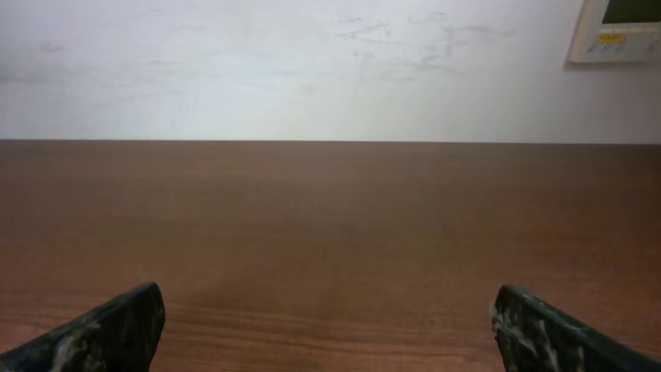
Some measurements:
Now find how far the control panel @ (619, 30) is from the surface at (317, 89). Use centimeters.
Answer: 46.5cm
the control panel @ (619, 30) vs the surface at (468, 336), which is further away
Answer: the control panel @ (619, 30)
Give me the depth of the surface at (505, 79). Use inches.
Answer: 21.7in
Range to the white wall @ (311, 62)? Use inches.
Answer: 22.2in
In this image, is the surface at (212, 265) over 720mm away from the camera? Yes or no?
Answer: no
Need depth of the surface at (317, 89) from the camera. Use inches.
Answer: 23.0in
